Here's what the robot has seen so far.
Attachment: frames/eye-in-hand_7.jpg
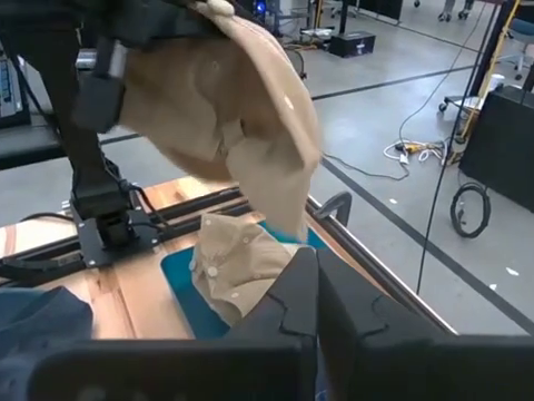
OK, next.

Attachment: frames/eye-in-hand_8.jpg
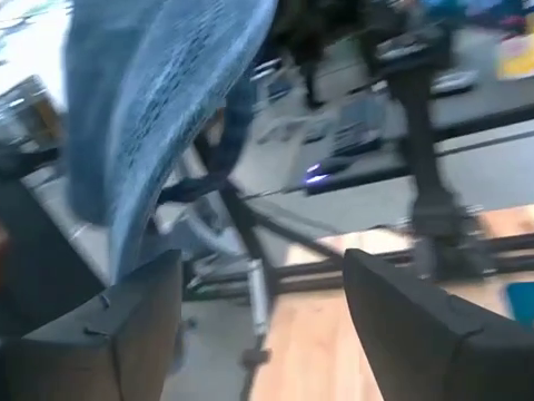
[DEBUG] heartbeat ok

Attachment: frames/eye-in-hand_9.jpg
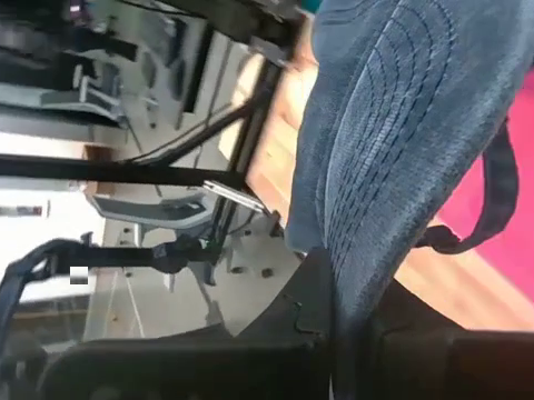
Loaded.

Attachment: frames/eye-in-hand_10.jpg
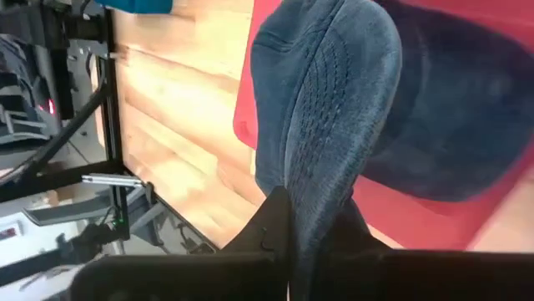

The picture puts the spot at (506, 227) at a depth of 0.2 m.
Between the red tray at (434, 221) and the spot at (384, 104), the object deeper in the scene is the red tray at (434, 221).
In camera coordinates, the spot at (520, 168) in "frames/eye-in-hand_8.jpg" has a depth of 2.2 m.
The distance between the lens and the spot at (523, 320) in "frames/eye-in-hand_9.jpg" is 0.4 m.
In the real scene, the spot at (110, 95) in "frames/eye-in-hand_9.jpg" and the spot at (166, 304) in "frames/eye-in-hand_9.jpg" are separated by 2.6 m, point to point.
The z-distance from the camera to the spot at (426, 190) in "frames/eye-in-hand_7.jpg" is 2.3 m.
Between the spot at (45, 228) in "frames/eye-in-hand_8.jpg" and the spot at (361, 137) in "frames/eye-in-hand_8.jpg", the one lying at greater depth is the spot at (45, 228) in "frames/eye-in-hand_8.jpg".
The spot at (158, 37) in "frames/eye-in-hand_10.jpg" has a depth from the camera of 0.5 m.
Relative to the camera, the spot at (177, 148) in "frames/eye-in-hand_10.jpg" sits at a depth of 0.6 m.
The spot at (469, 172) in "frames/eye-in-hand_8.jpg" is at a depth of 2.4 m.
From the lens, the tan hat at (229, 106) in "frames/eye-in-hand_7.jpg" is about 0.3 m away.
